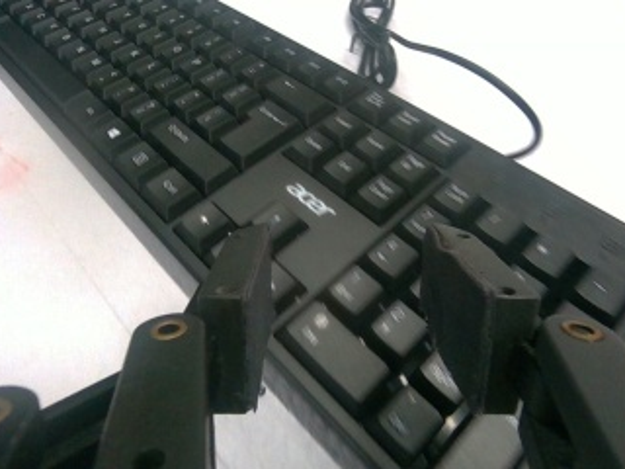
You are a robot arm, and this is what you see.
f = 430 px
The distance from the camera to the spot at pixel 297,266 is 15.2 cm.
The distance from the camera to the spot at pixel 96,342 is 15.2 cm.
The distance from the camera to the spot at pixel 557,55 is 26.1 cm.
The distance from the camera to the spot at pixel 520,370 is 7.3 cm.
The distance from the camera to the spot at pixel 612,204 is 18.7 cm.
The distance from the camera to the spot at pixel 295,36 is 28.0 cm.
